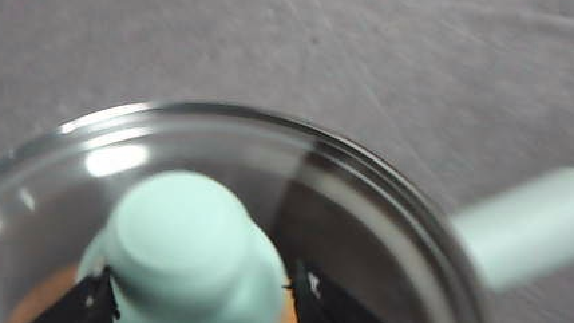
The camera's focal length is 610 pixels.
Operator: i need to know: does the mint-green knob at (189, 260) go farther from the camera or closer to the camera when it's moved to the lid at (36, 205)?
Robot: Farther
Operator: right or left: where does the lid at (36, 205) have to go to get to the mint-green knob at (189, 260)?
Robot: Right
